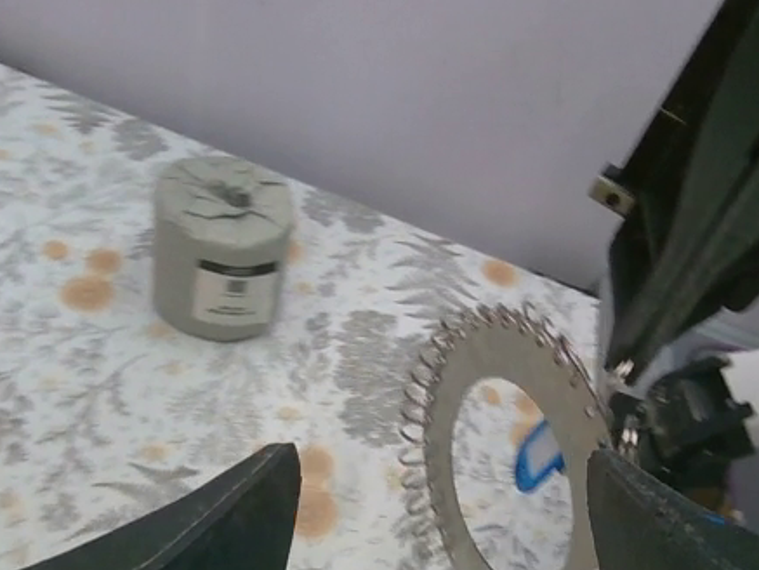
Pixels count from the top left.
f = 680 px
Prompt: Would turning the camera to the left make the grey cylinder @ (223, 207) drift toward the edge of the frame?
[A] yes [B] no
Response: B

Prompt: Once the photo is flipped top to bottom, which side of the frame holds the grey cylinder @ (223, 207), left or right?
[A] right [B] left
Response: B

